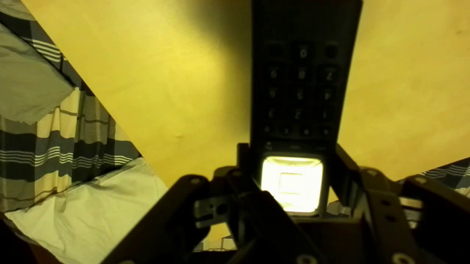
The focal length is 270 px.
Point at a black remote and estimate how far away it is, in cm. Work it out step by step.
Pixel: (304, 28)
Endpoints: (252, 87), (345, 88)
Size in pixels = √((345 − 252)² + (88 − 87)²) = 93 px
True size ≈ 4.4 cm
Distance from the camera = focal length × true size / size in pixels = 270 × 4.4 / 93 = 12.8 cm
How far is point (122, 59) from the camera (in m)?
0.237
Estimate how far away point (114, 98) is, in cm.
25.6
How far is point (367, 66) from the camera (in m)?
0.267
